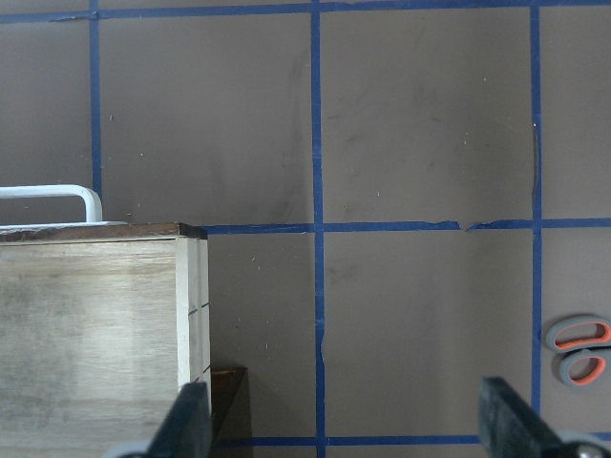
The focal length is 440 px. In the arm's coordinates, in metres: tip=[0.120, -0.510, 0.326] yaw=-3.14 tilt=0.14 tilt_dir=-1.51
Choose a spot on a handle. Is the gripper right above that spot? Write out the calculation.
Handle: pixel (571, 323)
Where the gripper would land: (324, 292)
Gap right in the picture ≈ 0.269 m
Gap up in the picture ≈ -0.041 m
Picture right, in the arm's axes = (cos(yaw), sin(yaw)) = (cos(-3.14), sin(-3.14)) = (-1.000, -0.002)
Picture up, in the arm's axes = (-sin(yaw), cos(yaw)) = (0.002, -1.000)
Move = gap right × picture right + gap up × picture up = 0.269 × (-1.000, -0.002) + (-0.041) × (0.002, -1.000) = (-0.269, 0.040) m
New position = tip + move = (0.120, -0.510) + (-0.269, 0.040) = (-0.149, -0.470) m
Length of the move = √((-0.269)² + 0.040²) = 0.272 m
Lined up (within 0.02 m)? 0.272 ≥ 0.02, so no
